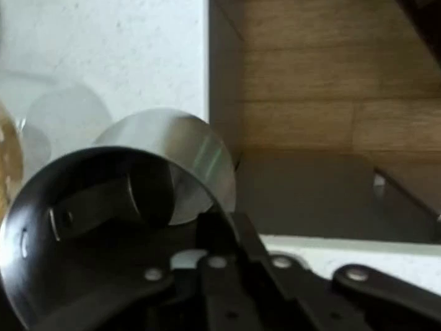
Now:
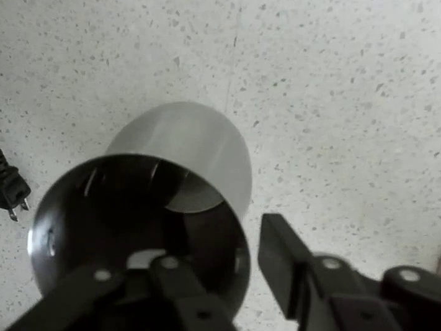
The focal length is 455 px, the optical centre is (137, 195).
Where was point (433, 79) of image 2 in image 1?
out of view
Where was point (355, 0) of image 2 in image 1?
hidden
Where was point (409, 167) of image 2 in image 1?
out of view
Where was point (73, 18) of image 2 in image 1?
hidden
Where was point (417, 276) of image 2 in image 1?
on the gripper
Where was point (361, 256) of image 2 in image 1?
out of view
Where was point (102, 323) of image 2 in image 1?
on the gripper
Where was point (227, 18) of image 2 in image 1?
hidden
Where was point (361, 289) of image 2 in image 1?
on the gripper
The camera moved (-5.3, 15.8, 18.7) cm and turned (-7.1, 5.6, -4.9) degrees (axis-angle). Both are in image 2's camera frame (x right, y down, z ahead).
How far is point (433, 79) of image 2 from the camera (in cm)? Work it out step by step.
In image 1: out of view, so can't triangulate
Depth ≈ 26.5 cm
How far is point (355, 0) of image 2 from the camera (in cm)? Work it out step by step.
In image 1: hidden, so can't triangulate
Depth ≈ 26.1 cm
